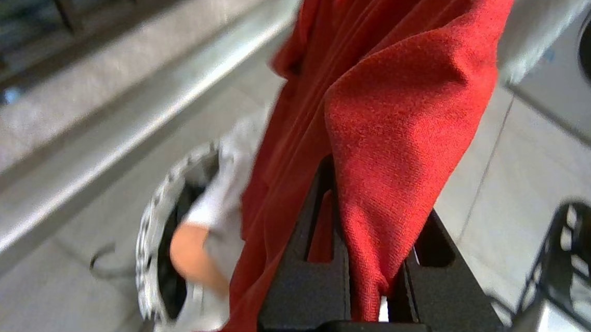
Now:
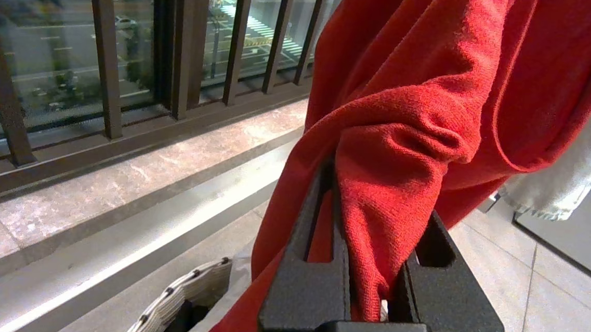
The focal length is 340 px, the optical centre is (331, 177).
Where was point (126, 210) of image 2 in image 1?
[113, 104]
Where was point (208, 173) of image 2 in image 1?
[181, 58]
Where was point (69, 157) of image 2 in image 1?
[41, 58]
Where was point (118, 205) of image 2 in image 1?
[104, 101]
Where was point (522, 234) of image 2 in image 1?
[502, 91]
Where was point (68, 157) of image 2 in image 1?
[40, 58]
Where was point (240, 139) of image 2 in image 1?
[207, 16]
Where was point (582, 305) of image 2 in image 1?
[542, 152]
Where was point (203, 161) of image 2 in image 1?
[174, 46]
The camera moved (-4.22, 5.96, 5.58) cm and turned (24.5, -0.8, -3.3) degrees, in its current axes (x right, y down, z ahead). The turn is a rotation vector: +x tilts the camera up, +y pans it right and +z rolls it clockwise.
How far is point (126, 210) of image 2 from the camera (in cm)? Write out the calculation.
In image 1: (113, 104)
Lens distortion: small
Without the rotation = (113, 104) rotated by (-24.5, 0.8, 3.3) degrees = (121, 239)
Shift in y = 239 − 210 = 29 px
Pixels from centre = 239 − 177 = 62 px
Depth = (focal length × move down − pixels from centre × move ahead) ÷ shift = (340 × 5.96 − 62 × 5.58) ÷ 29 = (2026.4 − 345.96) ÷ 29 = 1680.44 ÷ 29 = 57.9 cm
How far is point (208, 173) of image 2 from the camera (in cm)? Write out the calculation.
In image 1: (181, 58)
Lens distortion: small
Without the rotation = (181, 58) rotated by (-24.5, 0.8, 3.3) degrees = (198, 200)
Shift in y = 200 − 173 = 27 px
Pixels from centre = 200 − 177 = 23 px
Depth = (focal length × move down − pixels from centre × move ahead) ÷ shift = (340 × 5.96 − 23 × 5.58) ÷ 27 = (2026.4 − 128.34) ÷ 27 = 1898.06 ÷ 27 = 70.3 cm
